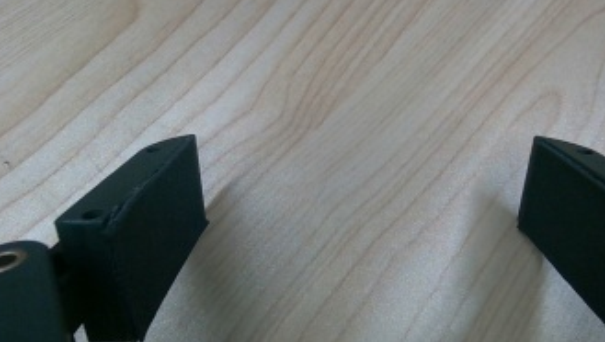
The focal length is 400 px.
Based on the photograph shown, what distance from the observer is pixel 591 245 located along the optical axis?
67mm

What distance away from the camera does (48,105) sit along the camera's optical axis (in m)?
0.124

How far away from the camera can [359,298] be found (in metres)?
0.095

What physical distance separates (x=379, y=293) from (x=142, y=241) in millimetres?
54

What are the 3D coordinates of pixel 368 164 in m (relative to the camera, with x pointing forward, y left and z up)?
(0.109, -0.018, 0.002)

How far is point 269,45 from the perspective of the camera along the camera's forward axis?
0.127m

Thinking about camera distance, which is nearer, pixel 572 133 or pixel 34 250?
pixel 34 250

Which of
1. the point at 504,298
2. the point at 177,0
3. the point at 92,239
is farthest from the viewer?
the point at 177,0

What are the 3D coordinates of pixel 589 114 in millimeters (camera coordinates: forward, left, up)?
(110, -84, 16)

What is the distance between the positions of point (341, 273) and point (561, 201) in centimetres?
5.1

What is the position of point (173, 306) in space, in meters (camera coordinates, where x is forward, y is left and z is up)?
(0.098, 0.030, -0.032)

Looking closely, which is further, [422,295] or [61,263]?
[422,295]

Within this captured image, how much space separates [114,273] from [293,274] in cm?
4.3

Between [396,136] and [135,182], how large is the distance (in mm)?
68

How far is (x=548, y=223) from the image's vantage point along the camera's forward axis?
0.079 meters

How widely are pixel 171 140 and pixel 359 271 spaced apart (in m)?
0.054

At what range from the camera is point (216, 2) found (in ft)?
0.445

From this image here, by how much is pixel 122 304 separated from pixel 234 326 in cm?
3.2

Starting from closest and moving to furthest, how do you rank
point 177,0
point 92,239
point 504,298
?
point 92,239 < point 504,298 < point 177,0

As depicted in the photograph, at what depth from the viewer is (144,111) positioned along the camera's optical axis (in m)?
0.121

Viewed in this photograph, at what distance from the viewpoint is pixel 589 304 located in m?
0.068

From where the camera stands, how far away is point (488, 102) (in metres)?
0.113
